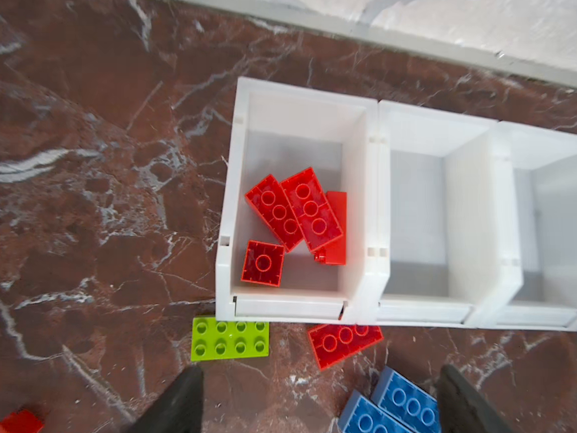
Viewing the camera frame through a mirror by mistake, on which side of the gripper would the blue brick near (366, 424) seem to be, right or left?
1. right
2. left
2
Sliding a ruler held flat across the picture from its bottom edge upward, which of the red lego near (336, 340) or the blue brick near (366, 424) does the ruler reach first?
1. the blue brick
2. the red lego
1
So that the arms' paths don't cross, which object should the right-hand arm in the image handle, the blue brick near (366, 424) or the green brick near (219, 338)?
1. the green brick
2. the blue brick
2
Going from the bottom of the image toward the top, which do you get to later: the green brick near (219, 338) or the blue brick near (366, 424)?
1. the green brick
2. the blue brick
1
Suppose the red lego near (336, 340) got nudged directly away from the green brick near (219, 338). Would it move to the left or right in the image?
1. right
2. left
1
